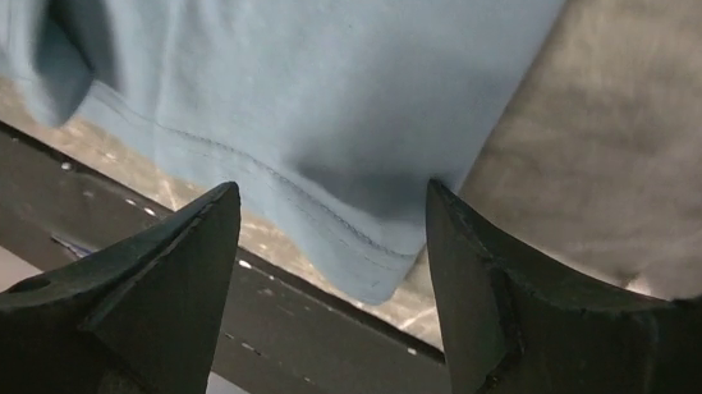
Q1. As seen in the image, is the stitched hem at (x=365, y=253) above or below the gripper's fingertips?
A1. below

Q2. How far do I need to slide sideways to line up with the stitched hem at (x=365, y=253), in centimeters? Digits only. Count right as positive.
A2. 1.1

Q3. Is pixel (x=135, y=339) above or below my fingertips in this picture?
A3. below

